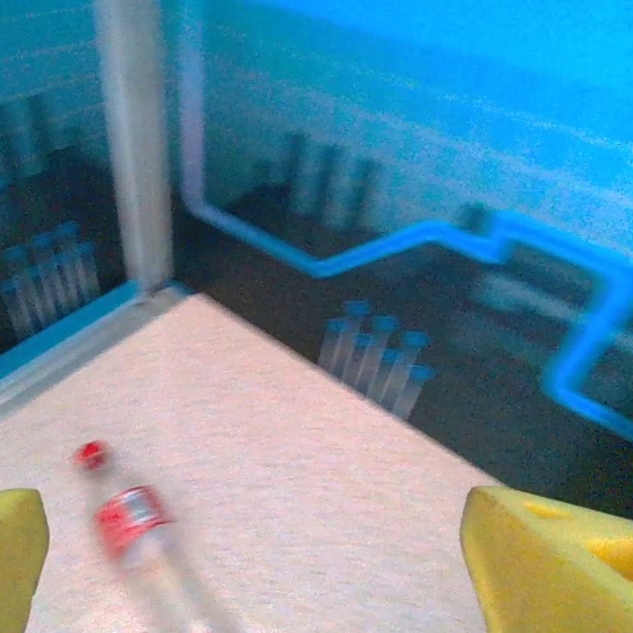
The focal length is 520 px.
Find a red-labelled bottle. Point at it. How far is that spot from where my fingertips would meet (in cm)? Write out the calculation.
Where the fingertips would meet: pixel (253, 513), depth ≈ 9.3 cm
Red-labelled bottle: pixel (133, 520), depth ≈ 45.7 cm
Ahead = object depth - fingertip depth = 45.7 - 9.3 = 36.4 cm
Right of the fingertips ≈ -10.1 cm
Down from the fingertips ≈ 14.2 cm
Total distance = √(ahead² + right² + down²) = √(36.4² + (-10.1)² + 14.2²) = 40.4 cm
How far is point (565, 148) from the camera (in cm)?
38.1
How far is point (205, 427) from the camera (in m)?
0.61
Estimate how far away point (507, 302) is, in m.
0.47
